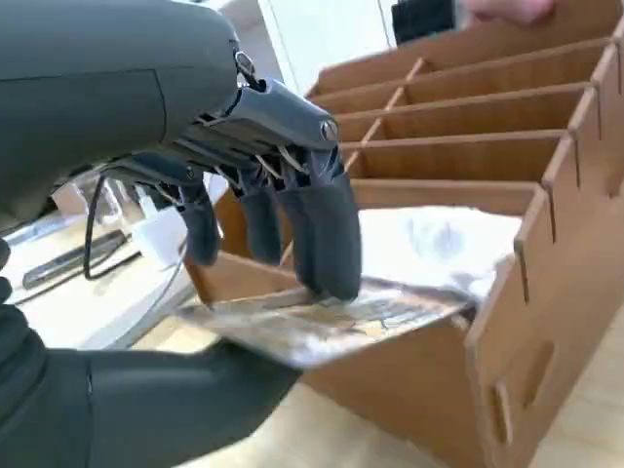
Prompt: How much farther from the viewer is the spot at [585, 383] than the spot at [601, 80] (centimeters)? Tell me briefly.
Response: About 2.9 centimetres further away.

Prompt: I want to know how far the spot at [452, 107] is from the spot at [568, 28]. [centimeters] Tell me briefly.
Response: Around 6.2 centimetres.

Prompt: Work out how far the spot at [409, 130] is from the camera's viewpoint. [centimeters] Answer in a sentence.
Response: It's about 24.9 centimetres away.

Prompt: Checking: how far is the spot at [452, 107] from my camera right now (centimeters)? Tell me briefly.
Response: About 22.6 centimetres from the camera.

Prompt: Less than 9 centimetres from the camera: is that where the spot at [568, 28] is?
Response: no

Prompt: What is the distance between the camera and the spot at [453, 114] (centimeters)? Tell me briefly.
Response: Roughly 22.7 centimetres.

Prompt: i need the depth for the spot at [427, 132]
[centimeters] Answer in a sentence.
Response: It's 24.2 centimetres away.

